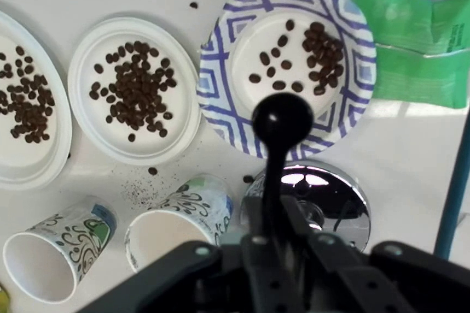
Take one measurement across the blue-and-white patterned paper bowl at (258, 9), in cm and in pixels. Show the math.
Physical size ≈ 14.1 cm
Edges: (199, 73), (375, 73)
Size in the image = 375 - 199 = 176 px
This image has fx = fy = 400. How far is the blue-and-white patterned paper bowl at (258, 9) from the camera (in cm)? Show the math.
Depth = focal length * physical size / size in the image = 400 * 14.1 / 176 = 32.0 cm
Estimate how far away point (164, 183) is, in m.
0.452
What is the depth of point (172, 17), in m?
0.375
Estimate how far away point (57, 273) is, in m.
0.452
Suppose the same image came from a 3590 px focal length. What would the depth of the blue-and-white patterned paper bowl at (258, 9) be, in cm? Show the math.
Depth = focal length * physical size / size in the image = 3590 * 14.1 / 176 = 287.6 cm
